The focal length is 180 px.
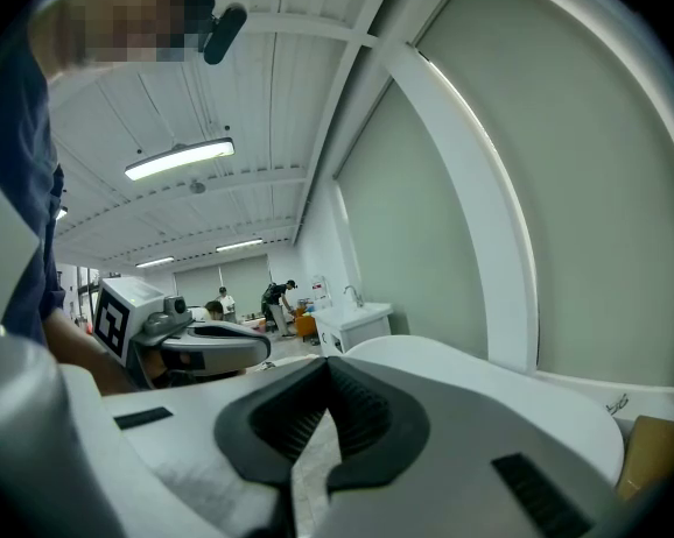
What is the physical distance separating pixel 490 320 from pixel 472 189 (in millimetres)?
606

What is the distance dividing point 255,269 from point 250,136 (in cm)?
319.9

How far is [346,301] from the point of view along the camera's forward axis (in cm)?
227.8

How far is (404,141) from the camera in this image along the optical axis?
3.548 feet

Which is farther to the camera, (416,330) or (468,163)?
(416,330)

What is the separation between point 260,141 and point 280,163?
1.603 ft

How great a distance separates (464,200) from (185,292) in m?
5.35

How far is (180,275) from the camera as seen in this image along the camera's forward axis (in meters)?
3.58

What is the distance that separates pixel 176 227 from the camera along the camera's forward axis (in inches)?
105.52

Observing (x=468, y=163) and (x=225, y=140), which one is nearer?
(x=468, y=163)

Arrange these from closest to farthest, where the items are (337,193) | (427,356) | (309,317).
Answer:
(427,356), (337,193), (309,317)

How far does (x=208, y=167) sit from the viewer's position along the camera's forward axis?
1723 millimetres

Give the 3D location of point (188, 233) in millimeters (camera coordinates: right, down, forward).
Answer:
(-3191, -761, 3072)

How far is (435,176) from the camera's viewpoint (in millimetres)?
943

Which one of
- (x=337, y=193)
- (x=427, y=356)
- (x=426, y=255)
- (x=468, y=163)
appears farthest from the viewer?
(x=337, y=193)

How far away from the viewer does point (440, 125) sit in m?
0.68

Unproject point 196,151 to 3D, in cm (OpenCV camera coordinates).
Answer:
(-127.1, -106.6, 115.9)

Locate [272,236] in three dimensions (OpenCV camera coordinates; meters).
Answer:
(-1.592, -0.789, 4.146)

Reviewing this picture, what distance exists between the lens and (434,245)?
1074 mm

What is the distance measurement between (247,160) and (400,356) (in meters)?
2.63

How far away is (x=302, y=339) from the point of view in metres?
3.60

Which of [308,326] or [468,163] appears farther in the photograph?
[308,326]

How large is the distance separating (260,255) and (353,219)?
121.06 inches
